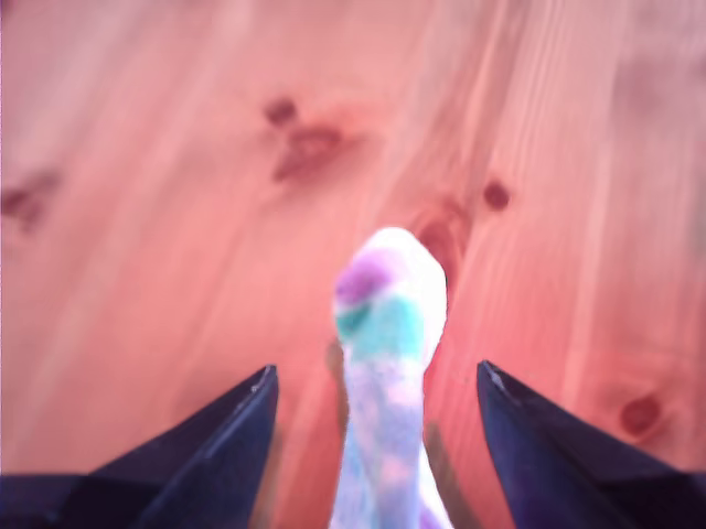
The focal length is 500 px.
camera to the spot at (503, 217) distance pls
21.5 centimeters
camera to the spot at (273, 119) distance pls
24.0 centimeters
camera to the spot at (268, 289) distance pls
20.8 centimeters
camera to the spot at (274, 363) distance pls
19.6 centimeters
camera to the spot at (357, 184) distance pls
22.5 centimeters
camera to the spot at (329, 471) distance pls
18.0 centimeters
